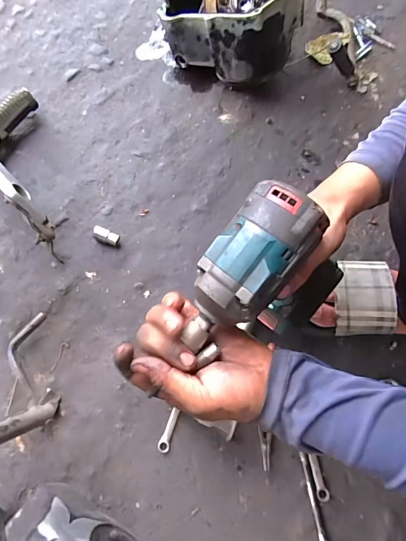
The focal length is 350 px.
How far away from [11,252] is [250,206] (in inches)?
16.29

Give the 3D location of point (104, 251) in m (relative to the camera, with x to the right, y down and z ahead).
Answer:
(-0.158, -0.033, 0.532)

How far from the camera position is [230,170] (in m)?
0.594

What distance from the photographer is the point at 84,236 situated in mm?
533

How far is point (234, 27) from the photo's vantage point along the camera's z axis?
50.6cm

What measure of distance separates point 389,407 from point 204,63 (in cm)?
57.3

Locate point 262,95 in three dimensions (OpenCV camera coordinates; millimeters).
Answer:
(104, -320, 626)

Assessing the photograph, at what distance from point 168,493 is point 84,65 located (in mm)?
707

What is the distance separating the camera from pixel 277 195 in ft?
0.859

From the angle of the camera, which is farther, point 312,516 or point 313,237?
point 312,516

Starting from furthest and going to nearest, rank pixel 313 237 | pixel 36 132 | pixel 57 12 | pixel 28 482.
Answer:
pixel 57 12 → pixel 36 132 → pixel 28 482 → pixel 313 237

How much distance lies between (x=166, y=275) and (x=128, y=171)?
191mm

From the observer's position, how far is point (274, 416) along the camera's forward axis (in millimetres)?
289

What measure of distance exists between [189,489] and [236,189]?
1.462 ft

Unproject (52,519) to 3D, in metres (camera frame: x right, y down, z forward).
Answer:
(-0.083, 0.134, 0.188)

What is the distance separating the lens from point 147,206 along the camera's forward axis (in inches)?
22.00

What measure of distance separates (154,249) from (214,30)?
0.350 meters

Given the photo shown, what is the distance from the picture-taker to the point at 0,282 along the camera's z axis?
49.6 cm

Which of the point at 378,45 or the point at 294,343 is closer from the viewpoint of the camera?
the point at 294,343

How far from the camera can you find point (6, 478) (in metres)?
0.446

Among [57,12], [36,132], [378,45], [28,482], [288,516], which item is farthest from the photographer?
[378,45]

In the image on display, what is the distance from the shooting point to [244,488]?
19.29 inches

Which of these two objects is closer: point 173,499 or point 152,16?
point 173,499
